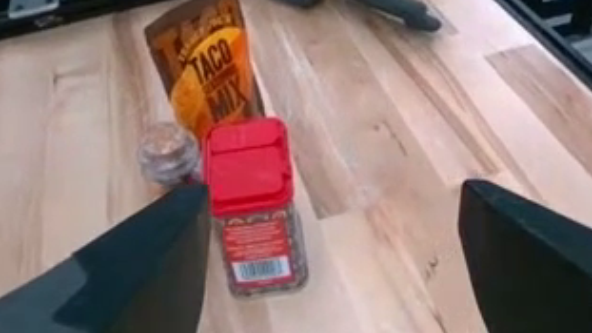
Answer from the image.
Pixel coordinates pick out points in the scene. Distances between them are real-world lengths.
The distance from pixel <174, 278> to pixel <337, 172> is 0.348 m.
The distance from pixel <377, 115> to pixel <149, 160> is 0.177 m.
The distance from pixel <71, 217> to pixel <238, 282> is 0.145 m.
The distance from the camera to pixel <377, 115> is 0.465 m.
The range from the camera to pixel <149, 160> is 0.381 m.
In this image, the depth of pixel <177, 40> is roughly 0.363 m.
